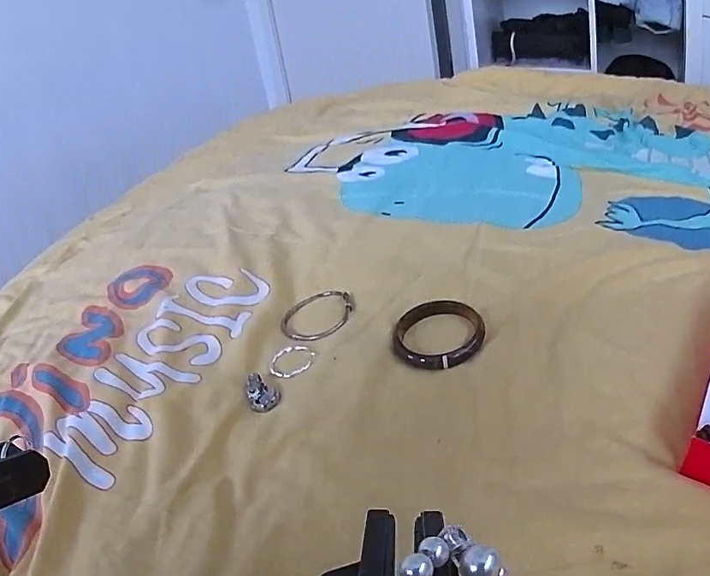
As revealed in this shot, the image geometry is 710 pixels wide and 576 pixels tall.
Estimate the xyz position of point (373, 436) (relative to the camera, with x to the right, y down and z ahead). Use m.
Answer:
(0.012, 0.100, 0.348)

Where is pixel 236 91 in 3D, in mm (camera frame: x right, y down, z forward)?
(-563, -943, 2342)

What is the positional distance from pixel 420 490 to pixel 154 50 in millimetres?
2091

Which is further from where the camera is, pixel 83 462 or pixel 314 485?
pixel 83 462

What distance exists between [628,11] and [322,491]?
166.2 centimetres

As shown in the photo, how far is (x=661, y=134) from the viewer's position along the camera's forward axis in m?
0.764

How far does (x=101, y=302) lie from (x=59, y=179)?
1257 mm

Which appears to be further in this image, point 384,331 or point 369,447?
point 384,331

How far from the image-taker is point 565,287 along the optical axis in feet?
1.452

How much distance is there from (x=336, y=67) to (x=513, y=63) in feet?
2.977

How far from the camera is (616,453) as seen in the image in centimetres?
28.9

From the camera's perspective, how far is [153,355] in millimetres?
471

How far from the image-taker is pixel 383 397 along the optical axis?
37.8cm

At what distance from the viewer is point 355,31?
210.5 centimetres

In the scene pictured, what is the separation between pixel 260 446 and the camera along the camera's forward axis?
1.177 feet

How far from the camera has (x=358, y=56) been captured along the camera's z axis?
2172 millimetres

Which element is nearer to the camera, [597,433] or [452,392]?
[597,433]

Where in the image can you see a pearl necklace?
[460,561]
